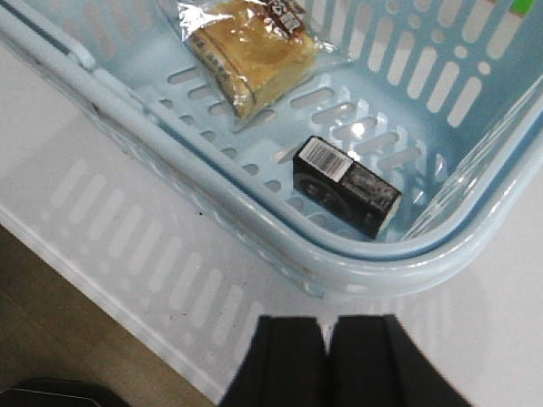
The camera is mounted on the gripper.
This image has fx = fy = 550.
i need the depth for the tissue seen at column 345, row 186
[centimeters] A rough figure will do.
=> 35 cm.
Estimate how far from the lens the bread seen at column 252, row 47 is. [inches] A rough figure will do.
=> 16 in.
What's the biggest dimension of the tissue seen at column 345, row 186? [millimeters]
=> 75 mm.
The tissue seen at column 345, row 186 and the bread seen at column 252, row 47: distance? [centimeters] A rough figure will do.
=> 13 cm.
